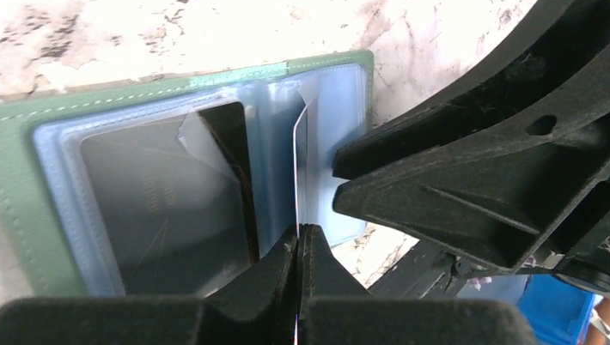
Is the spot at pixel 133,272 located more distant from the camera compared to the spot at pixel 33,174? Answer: yes
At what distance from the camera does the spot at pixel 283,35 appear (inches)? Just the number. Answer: 5.9
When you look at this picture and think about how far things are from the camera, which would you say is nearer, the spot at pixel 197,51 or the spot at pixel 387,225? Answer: spot at pixel 197,51
